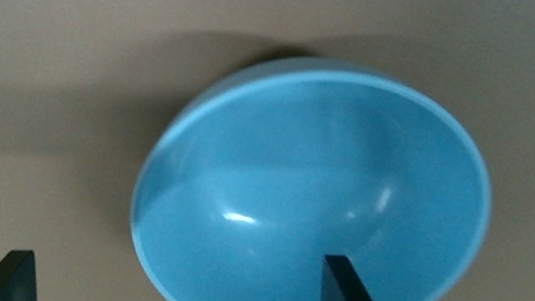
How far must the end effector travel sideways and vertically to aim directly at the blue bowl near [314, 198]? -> You'd go 2.4 inches to the right and 0.2 inches up.
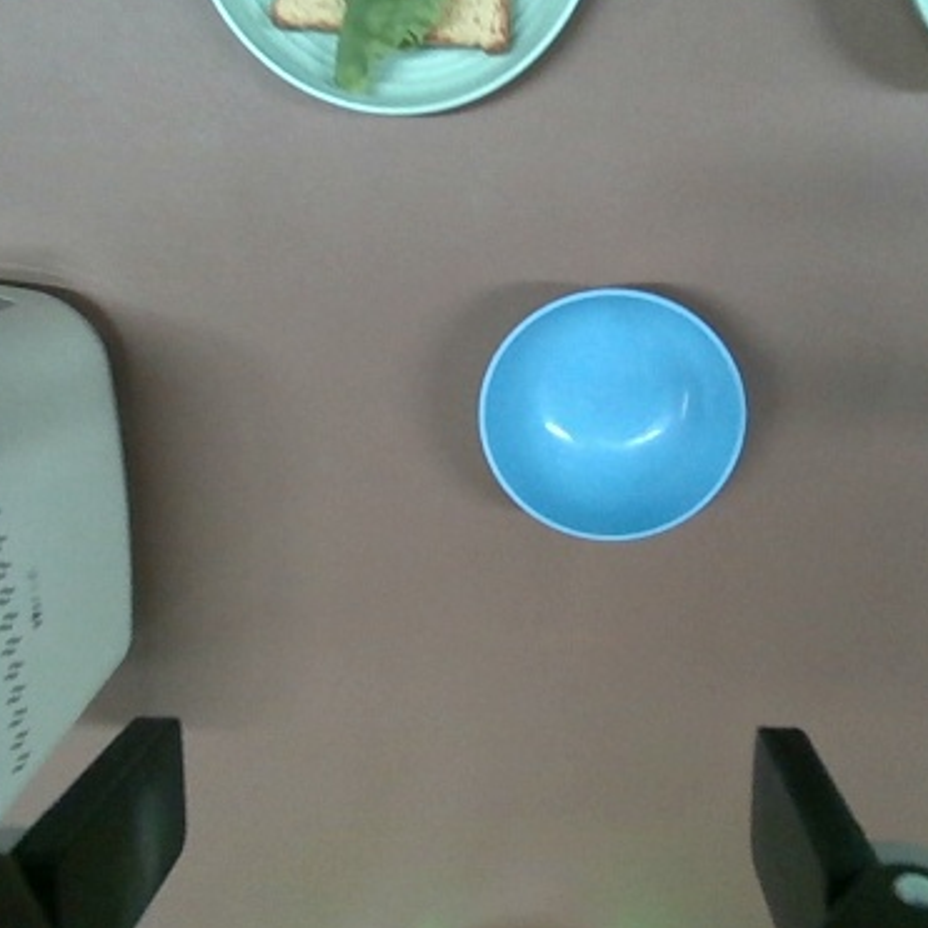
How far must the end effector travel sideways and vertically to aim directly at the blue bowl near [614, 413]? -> You'd go 2.2 inches to the right and 1.1 inches up.
